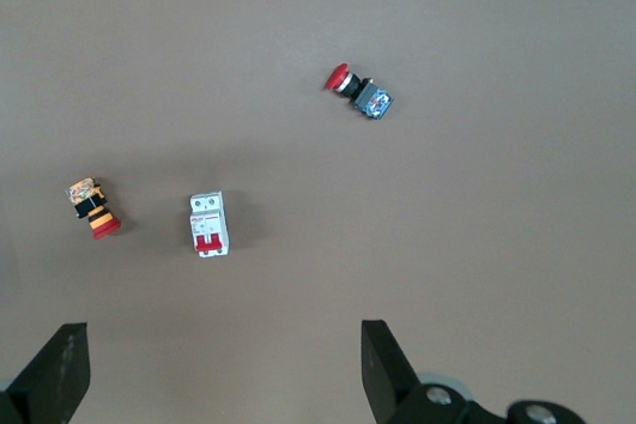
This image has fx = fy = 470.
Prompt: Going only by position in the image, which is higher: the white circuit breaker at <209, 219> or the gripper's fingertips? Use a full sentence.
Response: In the image, the white circuit breaker at <209, 219> appears higher than the gripper's fingertips.

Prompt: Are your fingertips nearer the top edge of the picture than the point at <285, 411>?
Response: Yes.

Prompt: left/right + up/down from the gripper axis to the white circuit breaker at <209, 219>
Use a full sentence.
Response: The gripper should go 4.2 cm to the left and 5.8 cm down.

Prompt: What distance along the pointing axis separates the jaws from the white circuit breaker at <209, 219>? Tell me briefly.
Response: Around 39.6 cm forward.

